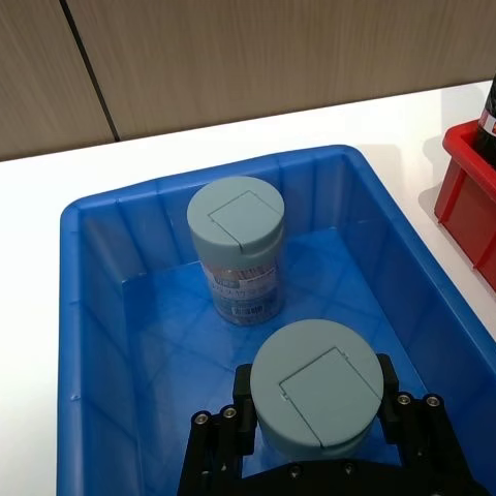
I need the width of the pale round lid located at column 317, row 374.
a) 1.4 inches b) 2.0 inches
b)
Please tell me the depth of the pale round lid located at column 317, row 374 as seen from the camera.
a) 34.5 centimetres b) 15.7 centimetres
b)
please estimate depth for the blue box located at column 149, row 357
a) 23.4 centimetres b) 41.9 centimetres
a)
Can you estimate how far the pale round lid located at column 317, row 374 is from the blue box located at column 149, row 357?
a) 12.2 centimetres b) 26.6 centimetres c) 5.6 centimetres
a)
